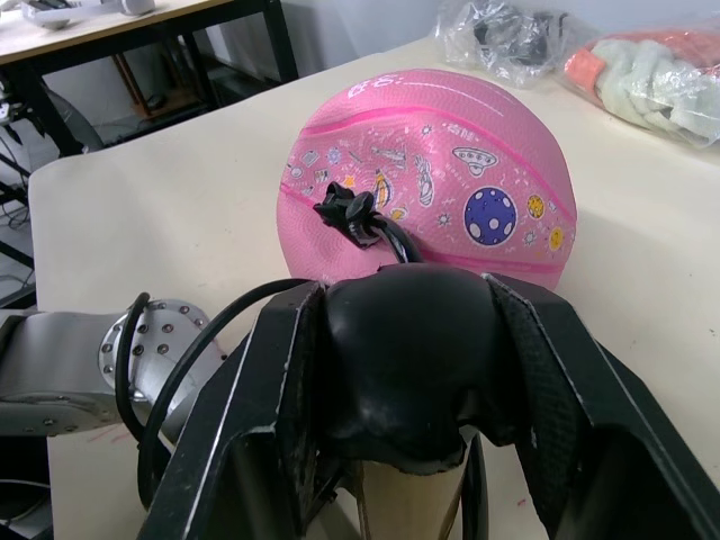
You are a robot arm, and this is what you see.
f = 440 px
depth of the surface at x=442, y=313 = 3.1 inches
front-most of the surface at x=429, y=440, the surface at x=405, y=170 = The surface at x=429, y=440
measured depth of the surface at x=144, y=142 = 26.8 inches
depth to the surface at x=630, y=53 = 19.3 inches
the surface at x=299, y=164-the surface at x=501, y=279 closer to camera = The surface at x=501, y=279
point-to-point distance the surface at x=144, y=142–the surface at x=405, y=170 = 24.3 inches
